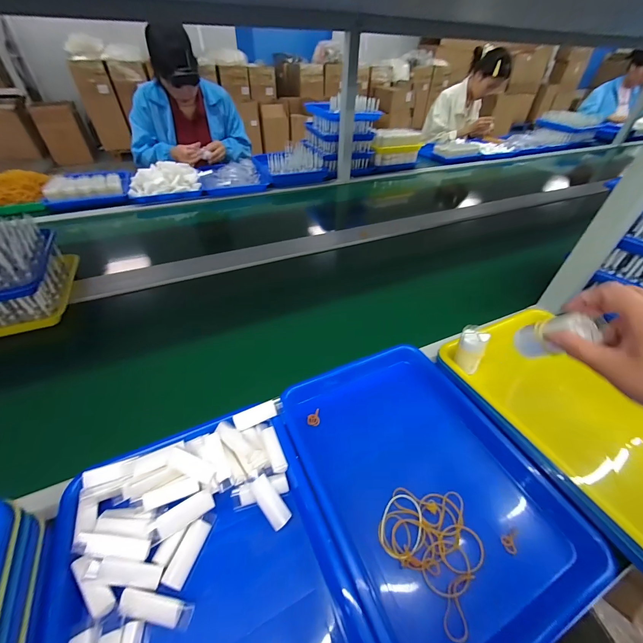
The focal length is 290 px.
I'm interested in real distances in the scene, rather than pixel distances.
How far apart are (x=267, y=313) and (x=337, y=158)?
0.769 meters

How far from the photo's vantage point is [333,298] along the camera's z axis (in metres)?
0.807

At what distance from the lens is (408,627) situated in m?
0.268

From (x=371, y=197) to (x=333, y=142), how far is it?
0.307m

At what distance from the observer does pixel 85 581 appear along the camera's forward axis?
265 mm

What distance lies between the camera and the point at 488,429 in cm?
38.9

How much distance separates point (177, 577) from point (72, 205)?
1.113 meters

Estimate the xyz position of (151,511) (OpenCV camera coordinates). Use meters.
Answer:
(-0.185, 0.207, 0.317)

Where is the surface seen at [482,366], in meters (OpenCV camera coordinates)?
(0.420, 0.117, 0.759)

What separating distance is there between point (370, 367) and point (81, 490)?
0.391 metres

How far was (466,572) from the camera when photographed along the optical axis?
0.295 metres

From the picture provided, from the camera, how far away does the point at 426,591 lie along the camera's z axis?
28.4cm

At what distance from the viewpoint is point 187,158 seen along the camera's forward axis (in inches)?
46.51

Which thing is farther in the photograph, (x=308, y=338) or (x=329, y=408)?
(x=308, y=338)

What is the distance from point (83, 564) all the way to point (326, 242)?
85.0 cm

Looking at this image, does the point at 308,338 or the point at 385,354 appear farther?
the point at 308,338

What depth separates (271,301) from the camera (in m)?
0.773

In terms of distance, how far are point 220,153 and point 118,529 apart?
1372mm

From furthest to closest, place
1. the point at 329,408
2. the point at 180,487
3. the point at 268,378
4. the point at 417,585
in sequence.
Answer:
the point at 268,378 → the point at 329,408 → the point at 180,487 → the point at 417,585

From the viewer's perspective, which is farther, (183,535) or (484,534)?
(484,534)

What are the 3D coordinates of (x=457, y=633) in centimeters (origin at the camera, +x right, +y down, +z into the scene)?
(12.4, 28.4, 26.6)

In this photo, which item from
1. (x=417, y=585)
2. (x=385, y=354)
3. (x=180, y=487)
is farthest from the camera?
(x=385, y=354)

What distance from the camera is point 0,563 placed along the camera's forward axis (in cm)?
23.3
